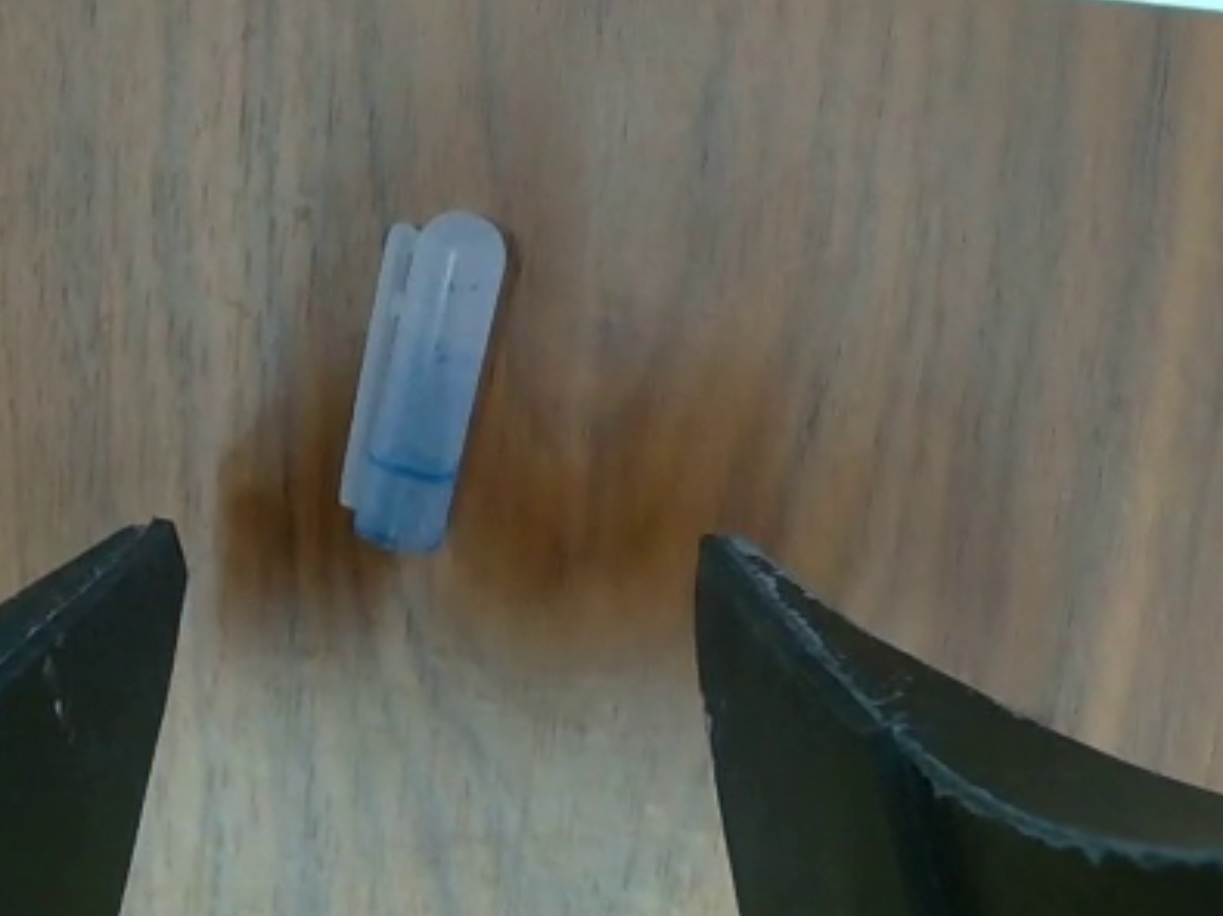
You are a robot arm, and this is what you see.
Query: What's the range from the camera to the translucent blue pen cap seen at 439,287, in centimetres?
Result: 15.5 cm
